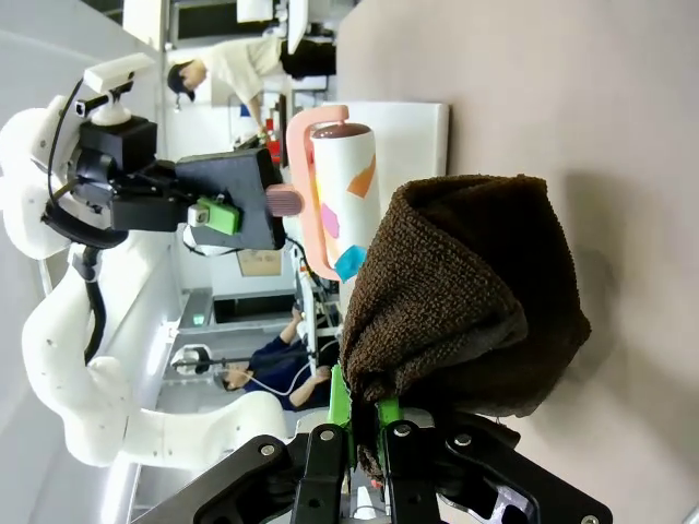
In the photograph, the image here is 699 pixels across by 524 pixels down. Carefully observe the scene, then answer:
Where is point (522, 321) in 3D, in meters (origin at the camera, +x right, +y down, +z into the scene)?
(0.055, 0.016, 0.117)

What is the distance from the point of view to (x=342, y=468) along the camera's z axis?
8.9 cm

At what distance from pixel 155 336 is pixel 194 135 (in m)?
2.568

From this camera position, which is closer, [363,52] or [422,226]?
[422,226]

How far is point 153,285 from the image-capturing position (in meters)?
4.508

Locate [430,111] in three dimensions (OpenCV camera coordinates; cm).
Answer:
(6.6, -12.7, 29.8)

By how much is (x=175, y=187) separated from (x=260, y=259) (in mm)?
2946

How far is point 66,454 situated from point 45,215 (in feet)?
8.607

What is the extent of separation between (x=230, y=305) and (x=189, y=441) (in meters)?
4.964

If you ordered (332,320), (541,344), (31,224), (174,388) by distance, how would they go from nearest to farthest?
(541,344), (31,224), (332,320), (174,388)

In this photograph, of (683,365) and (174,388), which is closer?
(683,365)

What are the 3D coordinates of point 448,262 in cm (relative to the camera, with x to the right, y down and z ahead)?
(2.9, -0.2, 11.3)

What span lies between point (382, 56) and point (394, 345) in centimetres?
42.8

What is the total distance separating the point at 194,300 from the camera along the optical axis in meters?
5.362

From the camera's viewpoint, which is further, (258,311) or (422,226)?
(258,311)

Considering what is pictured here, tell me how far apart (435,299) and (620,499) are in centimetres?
14.9

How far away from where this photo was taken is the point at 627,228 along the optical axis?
0.466 ft

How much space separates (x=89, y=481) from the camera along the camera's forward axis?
6.911 feet

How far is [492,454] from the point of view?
0.086 m

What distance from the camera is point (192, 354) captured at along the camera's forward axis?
2249 mm

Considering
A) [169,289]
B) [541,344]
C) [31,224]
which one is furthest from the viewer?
[169,289]

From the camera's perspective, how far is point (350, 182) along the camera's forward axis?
10.56 inches

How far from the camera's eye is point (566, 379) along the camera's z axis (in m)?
0.186
